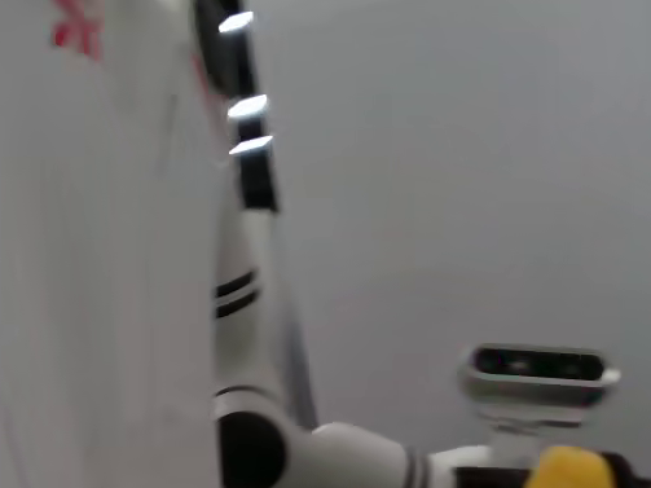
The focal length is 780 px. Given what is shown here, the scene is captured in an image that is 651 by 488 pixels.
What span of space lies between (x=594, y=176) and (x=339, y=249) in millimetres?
251

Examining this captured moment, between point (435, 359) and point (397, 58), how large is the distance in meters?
0.298

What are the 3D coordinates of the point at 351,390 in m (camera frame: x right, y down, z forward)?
(0.025, 0.142, 0.768)

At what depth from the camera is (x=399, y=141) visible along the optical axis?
2.527 feet

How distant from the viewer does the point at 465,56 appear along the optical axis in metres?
0.757

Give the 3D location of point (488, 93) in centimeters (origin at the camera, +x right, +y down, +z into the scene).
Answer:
(15.7, -14.4, 74.8)

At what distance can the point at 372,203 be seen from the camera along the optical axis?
77.4cm

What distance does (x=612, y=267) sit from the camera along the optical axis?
2.325ft

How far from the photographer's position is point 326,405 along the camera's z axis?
77.4 cm

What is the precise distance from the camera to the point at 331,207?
0.786 metres

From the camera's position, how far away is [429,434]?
74.4 cm

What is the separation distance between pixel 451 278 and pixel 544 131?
164 mm

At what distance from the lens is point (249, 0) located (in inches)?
32.43

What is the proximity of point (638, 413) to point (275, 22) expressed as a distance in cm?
51.6

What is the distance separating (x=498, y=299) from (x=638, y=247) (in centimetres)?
13.2

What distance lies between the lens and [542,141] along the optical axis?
731mm

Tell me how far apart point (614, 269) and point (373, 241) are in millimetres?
224

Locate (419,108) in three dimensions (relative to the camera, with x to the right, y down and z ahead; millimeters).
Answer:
(93, -134, 766)
